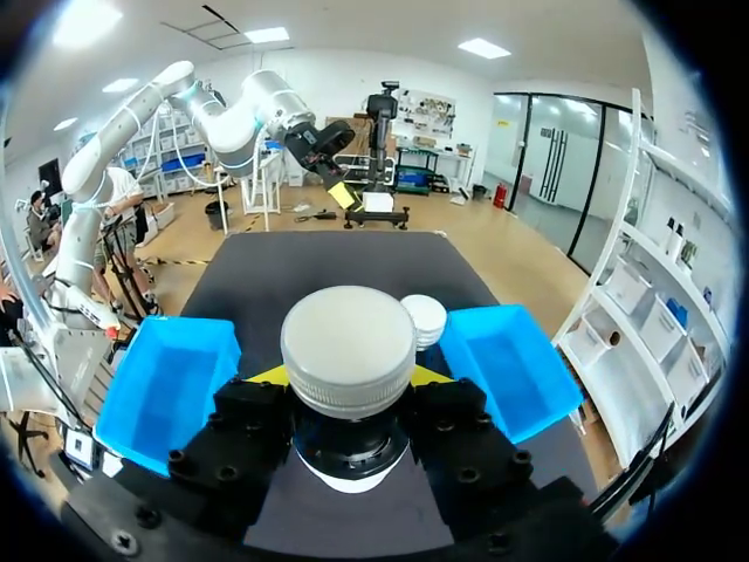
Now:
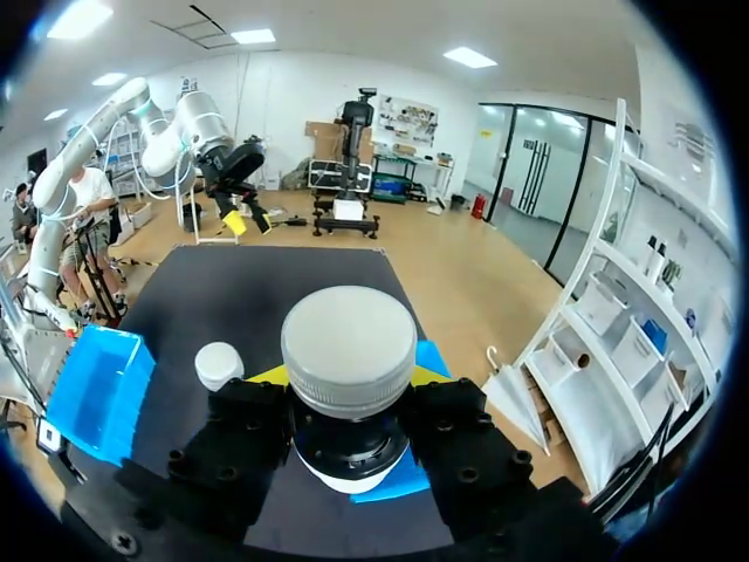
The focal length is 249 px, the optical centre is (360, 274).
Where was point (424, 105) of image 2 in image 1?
[441, 97]
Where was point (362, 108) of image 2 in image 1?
[386, 101]
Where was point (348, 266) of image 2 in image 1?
[416, 247]
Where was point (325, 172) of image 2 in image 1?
[351, 166]
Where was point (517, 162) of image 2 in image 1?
[536, 150]
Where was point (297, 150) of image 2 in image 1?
hidden
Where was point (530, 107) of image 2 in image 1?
[545, 95]
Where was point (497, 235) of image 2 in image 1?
[520, 224]
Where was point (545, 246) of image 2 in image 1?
[567, 233]
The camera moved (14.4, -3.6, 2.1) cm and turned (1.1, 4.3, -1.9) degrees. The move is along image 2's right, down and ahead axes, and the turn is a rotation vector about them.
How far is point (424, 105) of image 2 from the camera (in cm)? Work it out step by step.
Match in image 1: (441, 97)
Lens distortion: too large to triangulate
Estimated depth ≈ 353.2 cm
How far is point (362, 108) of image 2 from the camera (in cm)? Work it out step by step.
Match in image 1: (386, 101)
Lens distortion: too large to triangulate
Estimated depth ≈ 201.1 cm
